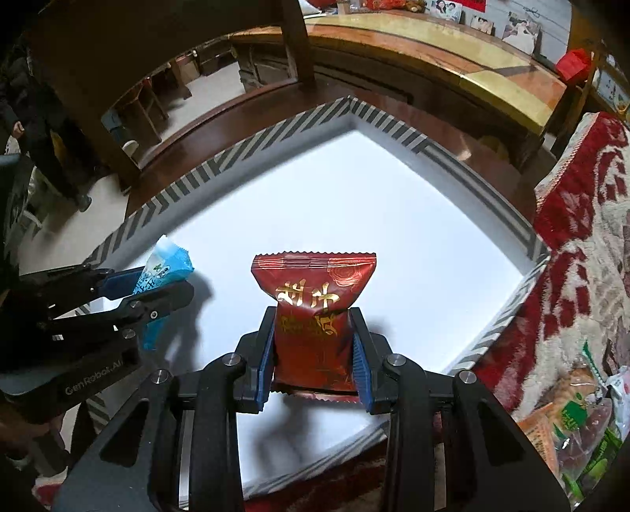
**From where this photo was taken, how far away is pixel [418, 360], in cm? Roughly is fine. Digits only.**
12

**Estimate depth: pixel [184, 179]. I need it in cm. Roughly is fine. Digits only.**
18

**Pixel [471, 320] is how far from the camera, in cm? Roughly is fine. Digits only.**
13

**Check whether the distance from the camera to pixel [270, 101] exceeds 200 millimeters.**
Yes.

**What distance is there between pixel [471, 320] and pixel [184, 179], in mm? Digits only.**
240

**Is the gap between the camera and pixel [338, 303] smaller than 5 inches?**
Yes.

